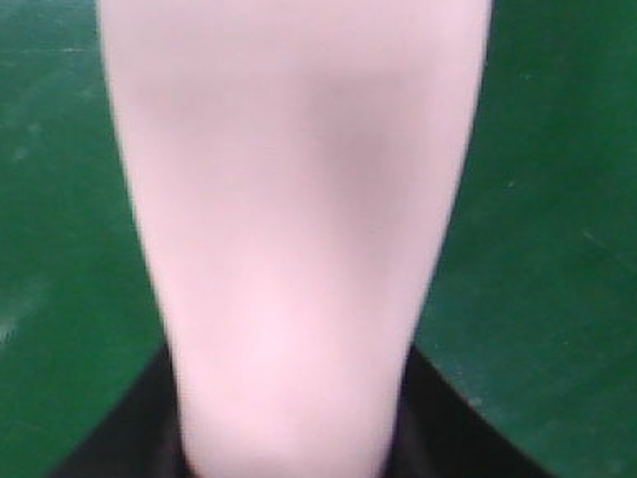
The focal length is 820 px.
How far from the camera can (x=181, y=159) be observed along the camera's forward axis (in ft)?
0.27

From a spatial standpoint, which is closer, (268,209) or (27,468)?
(268,209)

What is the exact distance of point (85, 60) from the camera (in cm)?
17.4

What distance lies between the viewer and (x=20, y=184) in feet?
0.60

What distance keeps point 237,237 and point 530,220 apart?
0.13m

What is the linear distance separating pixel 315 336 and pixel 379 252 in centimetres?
1.1

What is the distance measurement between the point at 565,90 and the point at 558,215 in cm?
3.0

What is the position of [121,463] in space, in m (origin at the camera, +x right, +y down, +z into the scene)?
(-0.019, 0.022, 0.080)

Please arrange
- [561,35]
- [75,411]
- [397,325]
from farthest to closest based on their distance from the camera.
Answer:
1. [75,411]
2. [561,35]
3. [397,325]

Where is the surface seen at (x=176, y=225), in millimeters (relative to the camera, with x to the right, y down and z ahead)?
(-15, -1, 84)

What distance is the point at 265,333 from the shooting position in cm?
8.4

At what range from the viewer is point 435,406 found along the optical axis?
0.09 metres

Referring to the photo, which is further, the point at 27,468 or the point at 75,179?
the point at 27,468

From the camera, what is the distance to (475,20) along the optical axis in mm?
87

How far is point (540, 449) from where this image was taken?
0.713 ft

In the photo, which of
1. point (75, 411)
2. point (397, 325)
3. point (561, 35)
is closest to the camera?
point (397, 325)

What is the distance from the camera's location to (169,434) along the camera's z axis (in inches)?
3.38

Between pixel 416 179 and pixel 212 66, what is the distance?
25 mm

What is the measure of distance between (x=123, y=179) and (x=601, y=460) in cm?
14.0

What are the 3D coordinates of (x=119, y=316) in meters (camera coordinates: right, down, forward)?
(-0.048, 0.019, 0.198)

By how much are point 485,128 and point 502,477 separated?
0.390ft

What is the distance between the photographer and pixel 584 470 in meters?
0.22

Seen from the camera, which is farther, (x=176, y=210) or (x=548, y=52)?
(x=548, y=52)
